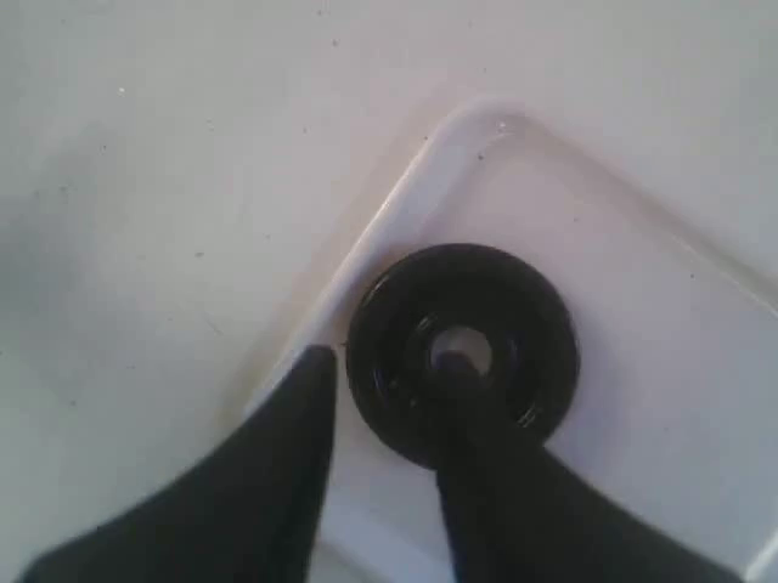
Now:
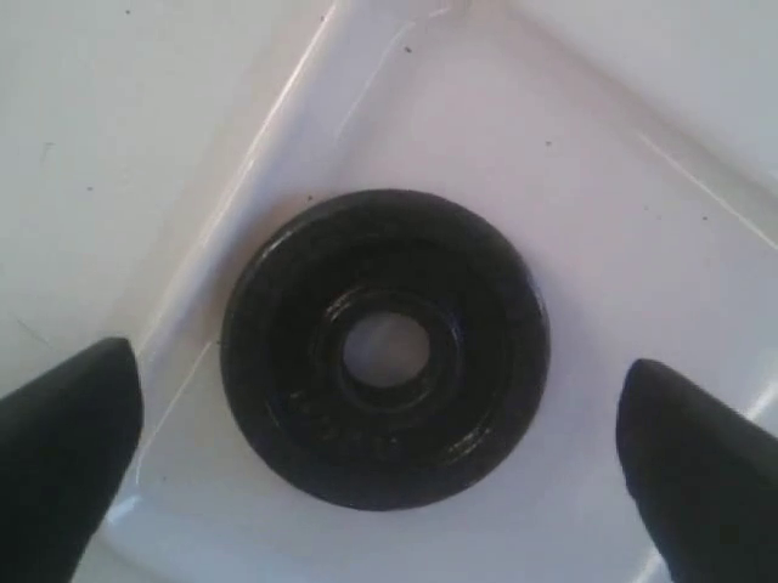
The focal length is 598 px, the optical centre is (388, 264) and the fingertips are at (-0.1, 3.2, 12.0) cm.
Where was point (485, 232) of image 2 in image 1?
[535, 276]
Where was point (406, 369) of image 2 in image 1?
[475, 368]
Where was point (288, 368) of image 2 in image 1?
[393, 361]
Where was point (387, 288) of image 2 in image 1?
[463, 309]
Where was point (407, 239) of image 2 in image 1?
[479, 276]
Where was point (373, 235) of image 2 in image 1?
[456, 272]
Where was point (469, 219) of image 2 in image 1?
[524, 267]
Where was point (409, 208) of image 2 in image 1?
[481, 255]
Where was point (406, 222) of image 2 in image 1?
[479, 264]
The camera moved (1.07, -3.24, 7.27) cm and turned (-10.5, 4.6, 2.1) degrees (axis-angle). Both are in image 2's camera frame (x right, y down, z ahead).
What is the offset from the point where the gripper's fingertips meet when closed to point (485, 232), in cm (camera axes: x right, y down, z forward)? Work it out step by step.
In image 1: (535, 276)
Lens distortion: small
Corrected for the turn = (535, 276) rotated by (10.5, -4.6, -2.1) degrees = (485, 162)
Shift in y = 162 - 232 = -70 px
Pixels from centre = 162 - 264 = -102 px
Depth = (focal length × move down - pixels from centre × move ahead) / shift = (598 × (-3.24) - (-102) × 7.27) / (-70) = (-1937.52 - (-741.54)) / (-70) = -1195.98 / (-70) = 17.1 cm
Right of the camera = (x - centre x) × depth / focal length = (485 - 388) × 17.1 / 598 = 2.8 cm
Down from the camera = (y - centre y) × depth / focal length = (232 - 264) × 17.1 / 598 = -0.9 cm
From the fingertips = (right, down, depth) - fingertips = (2.8, -0.9, 17.1) - (-0.1, 3.2, 12.0) = (2.9, -4.1, 5.1) cm
Between the fingers? no
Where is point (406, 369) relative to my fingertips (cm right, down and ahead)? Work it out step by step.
In image 1: (475, 368)
Lens distortion: small
Corrected for the turn = (475, 368) rotated by (10.5, -4.6, -2.1) degrees = (427, 255)
Shift in y = 255 - 369 = -114 px
Pixels from centre = 255 - 264 = -9 px
Depth = (focal length × move down - pixels from centre × move ahead) / shift = (598 × (-3.24) - (-9) × 7.27) / (-114) = (-1937.52 - (-65.43)) / (-114) = -1872.09 / (-114) = 16.4 cm
Right of the camera = (x - centre x) × depth / focal length = (406 - 388) × 16.4 / 598 = 0.5 cm
Down from the camera = (y - centre y) × depth / focal length = (369 - 264) × 16.4 / 598 = 2.9 cm
From the fingertips = (right, down, depth) - fingertips = (0.5, 2.9, 16.4) - (-0.1, 3.2, 12.0) = (0.6, -0.3, 4.4) cm
Between the fingers? no
